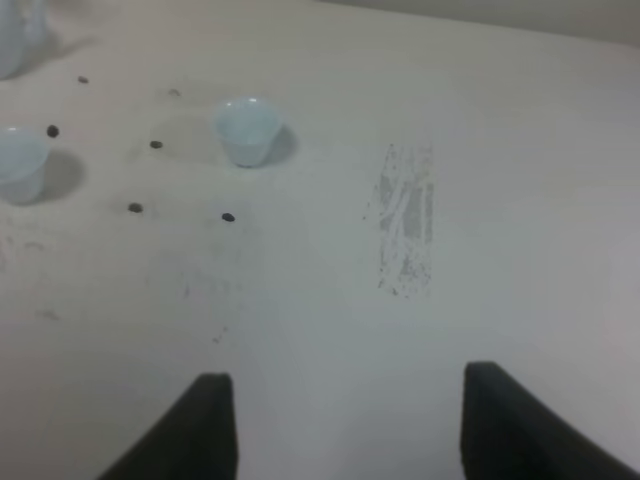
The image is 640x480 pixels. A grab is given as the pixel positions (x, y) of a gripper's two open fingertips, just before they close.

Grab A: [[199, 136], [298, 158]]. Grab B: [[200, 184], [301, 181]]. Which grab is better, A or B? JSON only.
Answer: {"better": "A", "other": "slips"}

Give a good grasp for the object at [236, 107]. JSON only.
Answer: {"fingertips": [[200, 150], [295, 146]]}

